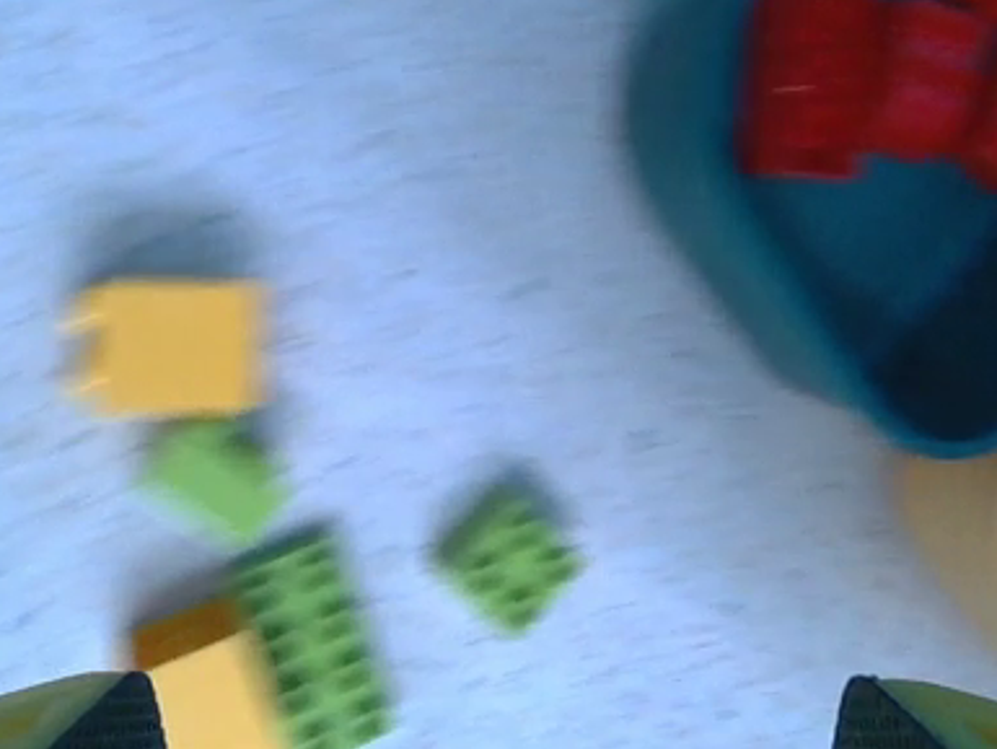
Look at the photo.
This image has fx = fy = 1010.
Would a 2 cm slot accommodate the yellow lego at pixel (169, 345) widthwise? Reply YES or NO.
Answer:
NO
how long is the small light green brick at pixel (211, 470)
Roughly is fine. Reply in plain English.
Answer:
4 cm, roughly.
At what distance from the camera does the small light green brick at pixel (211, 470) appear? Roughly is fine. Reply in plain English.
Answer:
Estimated at 25 cm.
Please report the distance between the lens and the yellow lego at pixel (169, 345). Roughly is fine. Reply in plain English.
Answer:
About 24 cm.
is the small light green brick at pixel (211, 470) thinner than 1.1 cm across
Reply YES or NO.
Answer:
NO
